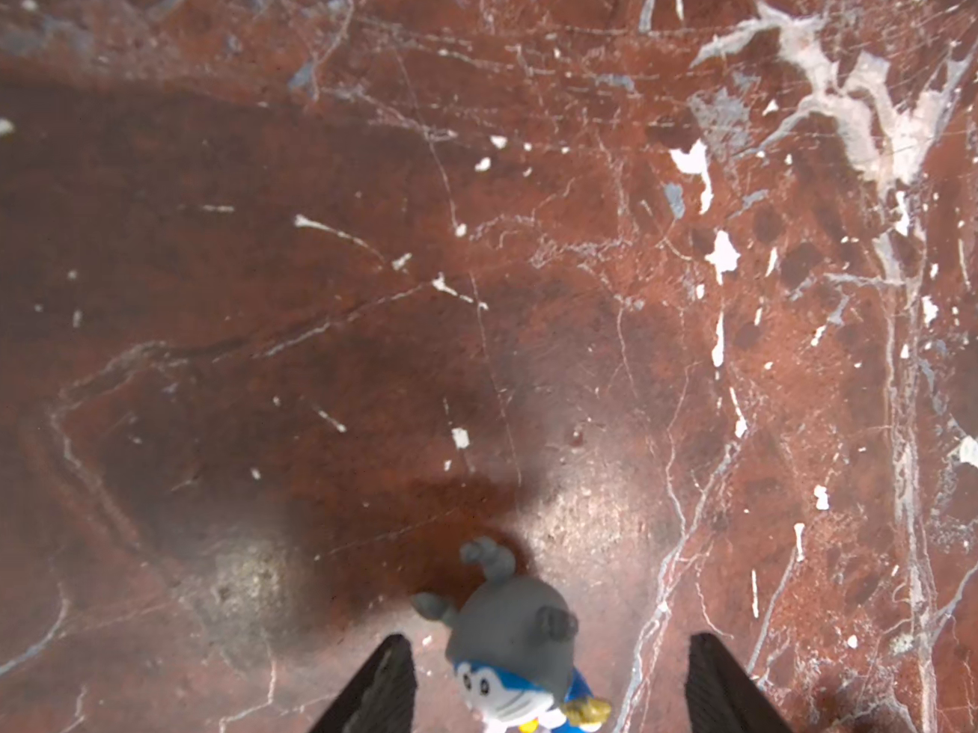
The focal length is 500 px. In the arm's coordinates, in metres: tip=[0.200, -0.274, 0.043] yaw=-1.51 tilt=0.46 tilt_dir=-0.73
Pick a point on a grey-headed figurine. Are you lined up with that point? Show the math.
Grey-headed figurine: pixel (518, 648)
Where the gripper would land: (524, 624)
Gap right in the picture ≈ -0.002 m
Gap up in the picture ≈ -0.004 m
Picture right, in the arm's axes = (cos(yaw), sin(yaw)) = (cos(-1.51), sin(-1.51)) = (0.061, -0.998)
Picture up, in the arm's axes = (-sin(yaw), cos(yaw)) = (0.998, 0.061)
Move = gap right · picture right + gap up · picture up = -0.002 · (0.061, -0.998) + (-0.004) · (0.998, 0.061) = (-0.004, 0.002) m
New position = tip + move = (0.200, -0.274) + (-0.004, 0.002) = (0.196, -0.272) m
Length of the move = √((-0.004)² + 0.002²) = 0.004 m
Lined up (within 0.02 m)? 0.004 < 0.02, so yes
